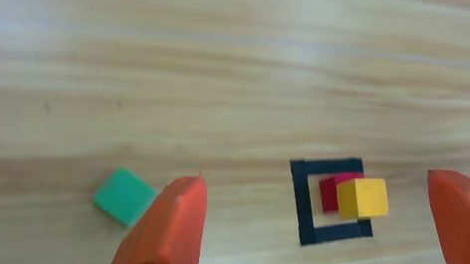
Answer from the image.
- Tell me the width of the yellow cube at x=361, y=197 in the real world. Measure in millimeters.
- I'd put it at 53 mm.
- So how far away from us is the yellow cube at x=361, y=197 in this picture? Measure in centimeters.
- The yellow cube at x=361, y=197 sits about 41.2 cm away.
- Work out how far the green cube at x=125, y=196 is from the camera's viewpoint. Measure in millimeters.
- It's roughly 359 mm from the lens.
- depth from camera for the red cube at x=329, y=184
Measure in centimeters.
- Maybe 46.6 cm.
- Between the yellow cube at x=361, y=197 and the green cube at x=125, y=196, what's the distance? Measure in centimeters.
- I get 23.2 cm.
